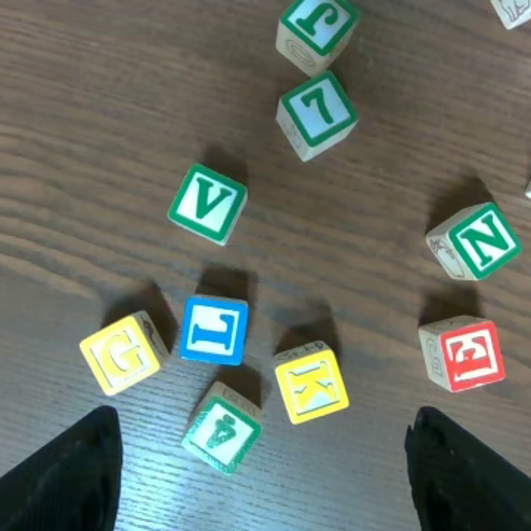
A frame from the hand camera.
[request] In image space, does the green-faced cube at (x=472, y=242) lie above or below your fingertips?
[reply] In the picture, the green-faced cube at (x=472, y=242) is above the fingertips.
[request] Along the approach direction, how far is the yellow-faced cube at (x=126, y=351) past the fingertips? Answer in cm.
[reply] Close to 11.9 centimetres.
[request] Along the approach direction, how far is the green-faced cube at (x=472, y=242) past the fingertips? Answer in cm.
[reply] Close to 14.8 centimetres.
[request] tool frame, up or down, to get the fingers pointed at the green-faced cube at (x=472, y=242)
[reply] Move down.
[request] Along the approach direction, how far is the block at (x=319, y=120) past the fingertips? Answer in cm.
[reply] Close to 17.3 centimetres.
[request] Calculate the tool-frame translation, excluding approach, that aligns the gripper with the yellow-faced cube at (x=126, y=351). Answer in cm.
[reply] It's 6.5 centimetres left and 6.7 centimetres down.
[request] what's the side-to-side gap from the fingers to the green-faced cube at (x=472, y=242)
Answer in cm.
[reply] Something like 10.5 centimetres right.
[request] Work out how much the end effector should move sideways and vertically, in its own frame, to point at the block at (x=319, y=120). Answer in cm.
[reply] You'd move 2.9 centimetres right and 3.3 centimetres up.
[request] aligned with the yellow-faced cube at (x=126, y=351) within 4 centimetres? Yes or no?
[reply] no
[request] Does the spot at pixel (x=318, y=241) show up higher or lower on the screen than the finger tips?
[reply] In the frame, the spot at pixel (x=318, y=241) appears higher than the finger tips.
